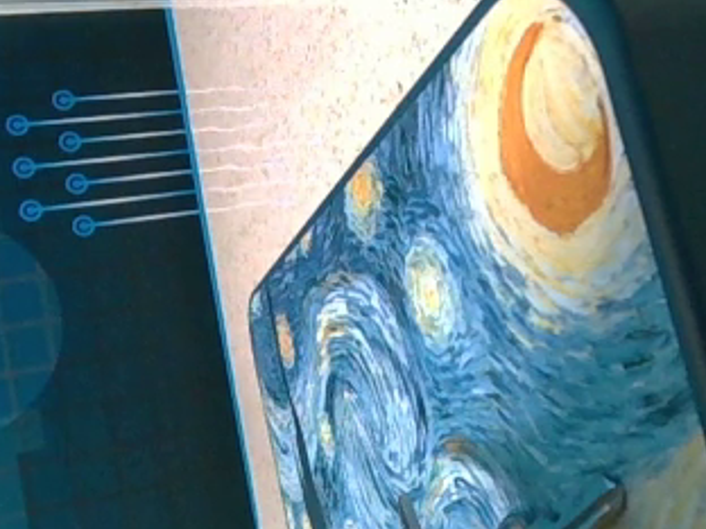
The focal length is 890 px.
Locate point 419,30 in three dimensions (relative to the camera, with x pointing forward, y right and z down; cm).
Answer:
(28.6, 2.2, -7.6)

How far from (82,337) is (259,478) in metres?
0.201

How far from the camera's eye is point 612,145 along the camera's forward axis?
0.074m

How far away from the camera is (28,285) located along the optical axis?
75.0 cm

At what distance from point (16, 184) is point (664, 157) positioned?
2.470ft

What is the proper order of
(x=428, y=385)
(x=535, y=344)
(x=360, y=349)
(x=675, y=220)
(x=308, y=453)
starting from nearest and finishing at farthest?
(x=675, y=220) → (x=535, y=344) → (x=428, y=385) → (x=360, y=349) → (x=308, y=453)

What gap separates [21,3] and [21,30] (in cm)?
2.5

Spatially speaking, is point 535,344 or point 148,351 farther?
point 148,351

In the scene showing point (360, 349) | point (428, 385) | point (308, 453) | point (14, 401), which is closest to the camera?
point (428, 385)

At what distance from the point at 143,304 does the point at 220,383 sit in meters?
0.095

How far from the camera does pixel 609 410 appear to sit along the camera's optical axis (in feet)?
0.263

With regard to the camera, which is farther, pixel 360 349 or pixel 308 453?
pixel 308 453

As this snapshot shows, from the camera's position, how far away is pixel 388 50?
0.313m

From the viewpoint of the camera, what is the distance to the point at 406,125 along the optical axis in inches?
4.39

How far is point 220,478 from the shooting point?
0.775m

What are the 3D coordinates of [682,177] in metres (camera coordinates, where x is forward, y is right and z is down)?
(0.069, 0.027, -0.007)

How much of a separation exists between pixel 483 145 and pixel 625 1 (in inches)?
0.99

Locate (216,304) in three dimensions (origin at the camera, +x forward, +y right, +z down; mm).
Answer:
(793, -118, 35)

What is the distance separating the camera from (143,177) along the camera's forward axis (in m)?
0.789

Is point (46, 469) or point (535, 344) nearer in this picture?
point (535, 344)

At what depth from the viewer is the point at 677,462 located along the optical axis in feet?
0.235

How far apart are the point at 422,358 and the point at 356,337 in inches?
0.98

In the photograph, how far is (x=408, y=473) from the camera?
13.1 cm
